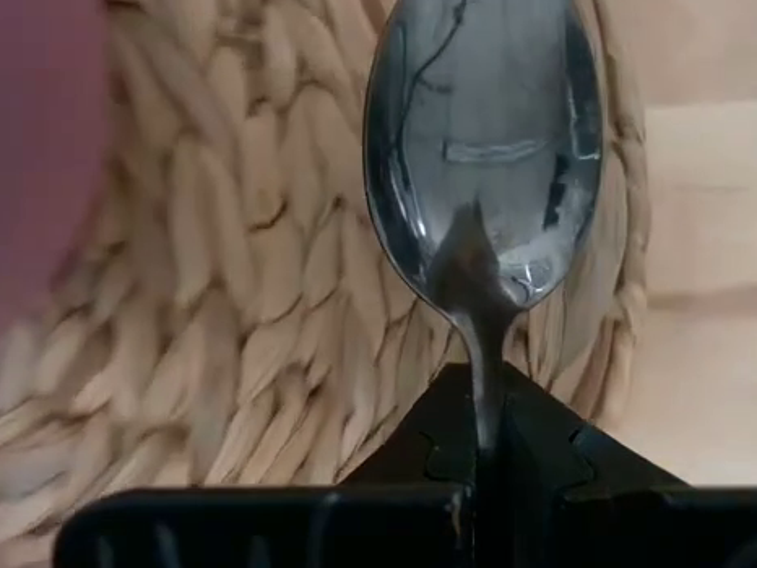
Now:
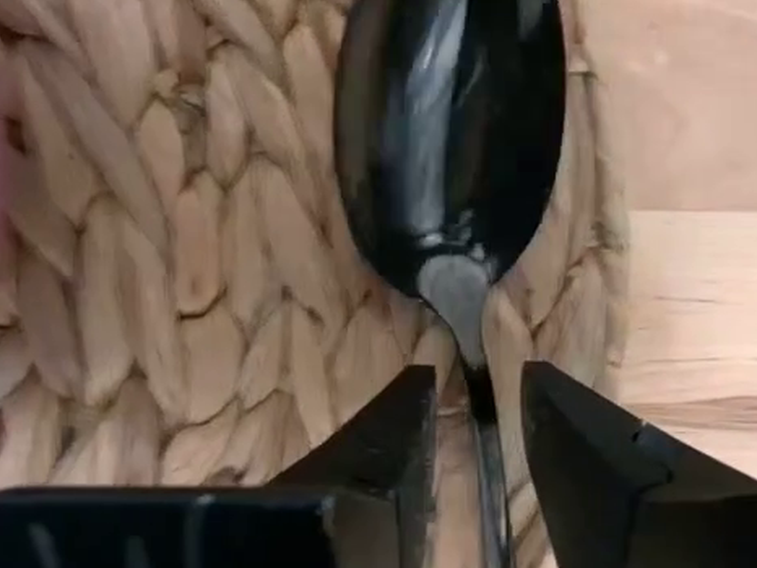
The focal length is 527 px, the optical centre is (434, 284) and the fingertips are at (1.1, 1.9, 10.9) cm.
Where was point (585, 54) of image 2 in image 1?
out of view
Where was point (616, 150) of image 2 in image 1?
[626, 48]
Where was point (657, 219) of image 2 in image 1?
[675, 115]
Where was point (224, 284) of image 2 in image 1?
[286, 198]
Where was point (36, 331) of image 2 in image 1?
[138, 248]
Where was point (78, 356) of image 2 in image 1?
[171, 267]
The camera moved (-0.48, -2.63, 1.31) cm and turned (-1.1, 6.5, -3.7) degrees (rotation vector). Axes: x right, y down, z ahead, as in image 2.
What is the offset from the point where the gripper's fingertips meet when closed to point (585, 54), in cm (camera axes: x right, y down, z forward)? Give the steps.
Match in image 1: out of view, so can't triangulate
Depth by eye ≈ 11.3 cm
Right of the camera = (x - centre x) · depth / focal length = (585 - 434) · 11.3 / 527 = 3.2 cm
Down from the camera = (y - centre y) · depth / focal length = (54 - 284) · 11.3 / 527 = -4.9 cm
From the fingertips = (right, down, depth) - fingertips = (3.2, -4.9, 11.3) - (1.1, 1.9, 10.9) = (2.1, -6.8, 0.4) cm
Between the fingers? no
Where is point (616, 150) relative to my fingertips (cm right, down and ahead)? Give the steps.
Match in image 1: (626, 48)
Lens distortion: small
With the camera's turn undone = (626, 48) rotated by (1.1, -6.5, 3.7) degrees = (577, 55)
Disparity in y = 55 - 150 = -95 px
Pixels from centre = 55 - 284 = -229 px
Depth = (focal length · move down - pixels from centre · move ahead) / disparity = (527 · (-2.63) - (-229) · 1.31) / (-95) = (-1386.01 - (-299.99)) / (-95) = -1086.02 / (-95) = 11.4 cm
Right of the camera = (x - centre x) · depth / focal length = (616 - 434) · 11.4 / 527 = 3.9 cm
Down from the camera = (y - centre y) · depth / focal length = (150 - 284) · 11.4 / 527 = -2.9 cm
From the fingertips = (right, down, depth) - fingertips = (3.9, -2.9, 11.4) - (1.1, 1.9, 10.9) = (2.8, -4.8, 0.5) cm
Between the fingers? no
